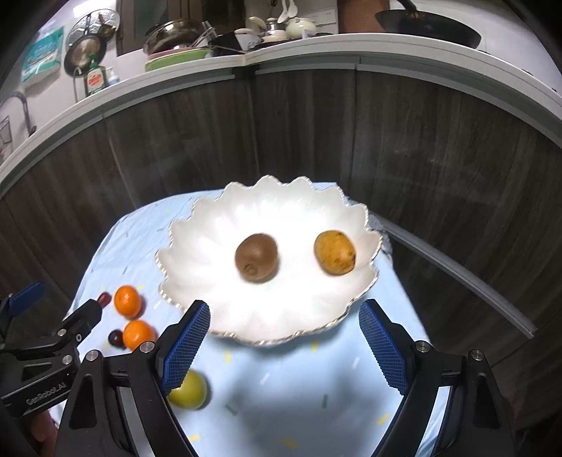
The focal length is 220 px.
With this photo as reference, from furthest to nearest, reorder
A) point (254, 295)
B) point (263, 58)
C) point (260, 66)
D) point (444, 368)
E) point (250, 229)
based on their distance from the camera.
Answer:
point (260, 66) > point (263, 58) > point (250, 229) > point (254, 295) > point (444, 368)

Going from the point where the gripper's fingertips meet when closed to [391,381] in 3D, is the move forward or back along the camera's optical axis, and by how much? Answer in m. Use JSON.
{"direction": "back", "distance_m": 0.063}

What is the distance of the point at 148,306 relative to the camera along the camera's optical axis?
0.264m

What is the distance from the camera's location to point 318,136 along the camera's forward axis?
47.4cm

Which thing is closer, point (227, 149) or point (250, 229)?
point (250, 229)

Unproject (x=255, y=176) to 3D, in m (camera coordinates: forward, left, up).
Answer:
(0.767, 0.105, 0.240)

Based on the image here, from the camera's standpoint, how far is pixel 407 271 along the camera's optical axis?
0.457 metres

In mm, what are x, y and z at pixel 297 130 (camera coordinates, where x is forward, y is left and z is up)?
(515, -35, 292)

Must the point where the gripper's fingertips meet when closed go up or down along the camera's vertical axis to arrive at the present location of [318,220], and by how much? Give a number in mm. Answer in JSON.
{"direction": "up", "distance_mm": 70}

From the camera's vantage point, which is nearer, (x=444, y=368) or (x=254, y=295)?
(x=444, y=368)

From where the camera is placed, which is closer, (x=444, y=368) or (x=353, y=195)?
(x=444, y=368)

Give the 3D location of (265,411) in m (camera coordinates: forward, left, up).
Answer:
(0.167, 0.019, -0.168)

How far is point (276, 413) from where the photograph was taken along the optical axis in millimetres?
164

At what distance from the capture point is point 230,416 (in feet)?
0.530

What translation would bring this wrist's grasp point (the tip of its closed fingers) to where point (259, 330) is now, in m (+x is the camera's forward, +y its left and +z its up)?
(0.092, 0.028, -0.059)

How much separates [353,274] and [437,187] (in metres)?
0.242

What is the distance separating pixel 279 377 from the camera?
0.195m

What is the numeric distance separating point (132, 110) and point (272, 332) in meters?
0.598

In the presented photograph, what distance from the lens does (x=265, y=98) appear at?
0.536 m

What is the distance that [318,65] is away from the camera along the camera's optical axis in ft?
1.151

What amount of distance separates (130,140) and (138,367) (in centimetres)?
59.6

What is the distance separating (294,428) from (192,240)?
0.931 feet

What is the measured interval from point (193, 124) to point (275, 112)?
0.241 meters

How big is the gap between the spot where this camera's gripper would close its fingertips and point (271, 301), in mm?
138

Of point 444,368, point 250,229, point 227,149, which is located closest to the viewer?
point 444,368

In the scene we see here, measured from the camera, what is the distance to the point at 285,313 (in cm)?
24.5

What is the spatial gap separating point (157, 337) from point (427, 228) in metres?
0.500
